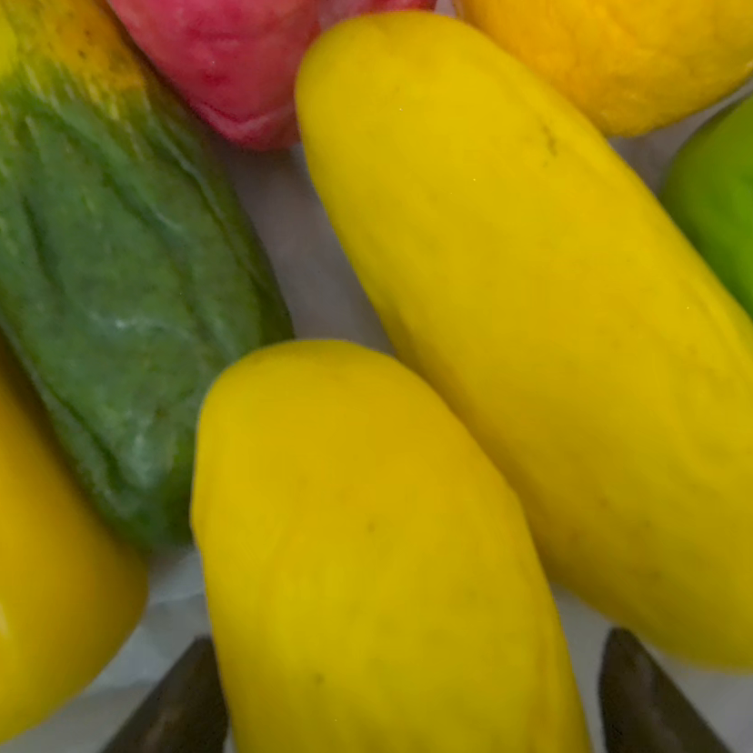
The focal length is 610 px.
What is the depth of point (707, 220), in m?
0.101
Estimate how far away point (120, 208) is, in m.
0.098
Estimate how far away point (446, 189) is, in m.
0.091
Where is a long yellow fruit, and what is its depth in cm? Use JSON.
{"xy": [407, 723], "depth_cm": 6.3}
